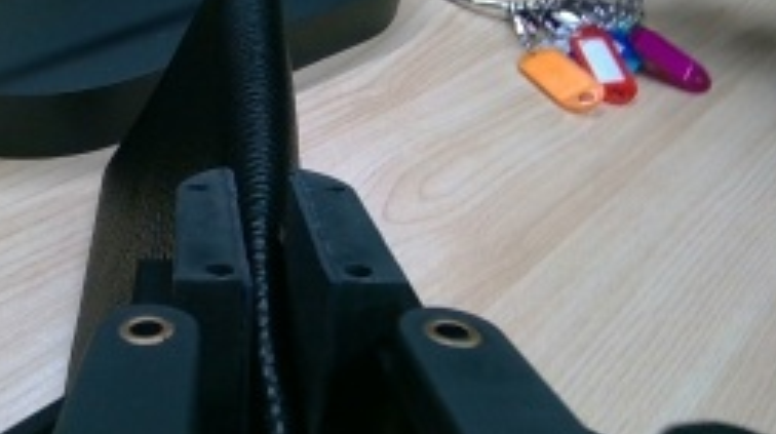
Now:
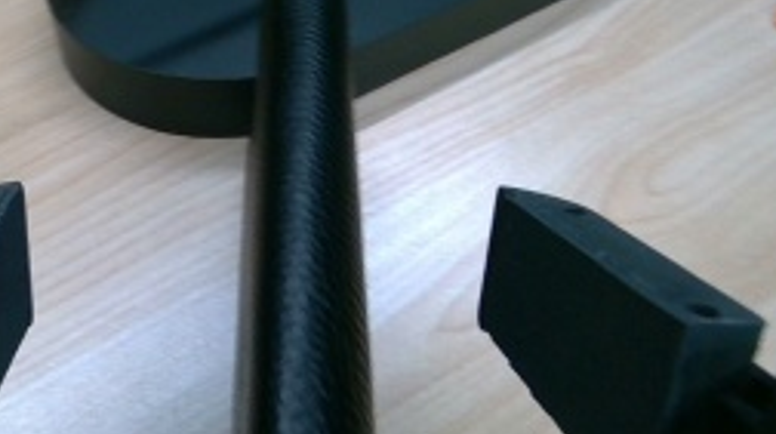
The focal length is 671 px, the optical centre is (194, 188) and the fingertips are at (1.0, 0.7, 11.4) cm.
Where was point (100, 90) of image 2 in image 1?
out of view
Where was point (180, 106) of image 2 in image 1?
out of view
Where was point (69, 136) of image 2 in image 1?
out of view
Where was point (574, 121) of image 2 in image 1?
[361, 141]
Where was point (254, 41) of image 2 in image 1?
[73, 73]
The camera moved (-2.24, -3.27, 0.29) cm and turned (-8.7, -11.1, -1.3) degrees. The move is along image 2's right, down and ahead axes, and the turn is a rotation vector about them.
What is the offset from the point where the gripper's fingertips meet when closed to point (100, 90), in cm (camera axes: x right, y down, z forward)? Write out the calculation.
In image 1: out of view, so can't triangulate
Estimated depth ≈ 26.6 cm
Right of the camera = (x − centre x) × depth ÷ focal length = (100 − 194) × 26.6 ÷ 671 = -3.7 cm
Down from the camera = (y − centre y) × depth ÷ focal length = (90 − 188) × 26.6 ÷ 671 = -3.9 cm
From the fingertips = (right, down, depth) − fingertips = (-3.7, -3.9, 26.6) − (1.0, 0.7, 11.4) = (-4.7, -4.6, 15.2) cm
Between the fingers? no
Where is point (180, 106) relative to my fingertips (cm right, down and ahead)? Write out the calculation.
In image 1: out of view, so can't triangulate
Estimated depth ≈ 24.9 cm
Right of the camera = (x − centre x) × depth ÷ focal length = (180 − 194) × 24.9 ÷ 671 = -0.5 cm
Down from the camera = (y − centre y) × depth ÷ focal length = (106 − 188) × 24.9 ÷ 671 = -3.0 cm
From the fingertips = (right, down, depth) − fingertips = (-0.5, -3.0, 24.9) − (1.0, 0.7, 11.4) = (-1.5, -3.7, 13.5) cm
Between the fingers? no
